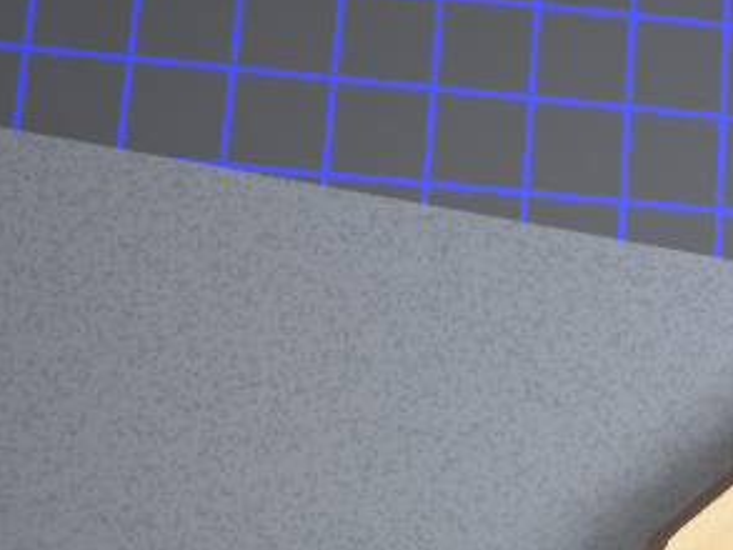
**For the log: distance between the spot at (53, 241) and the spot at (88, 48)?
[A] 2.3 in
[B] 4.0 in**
A

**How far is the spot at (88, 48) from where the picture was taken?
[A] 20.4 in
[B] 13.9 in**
B

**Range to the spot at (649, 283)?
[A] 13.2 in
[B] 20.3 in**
A

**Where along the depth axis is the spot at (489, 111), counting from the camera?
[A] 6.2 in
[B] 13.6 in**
B

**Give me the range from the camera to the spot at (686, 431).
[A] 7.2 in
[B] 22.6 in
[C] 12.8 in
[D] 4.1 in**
C

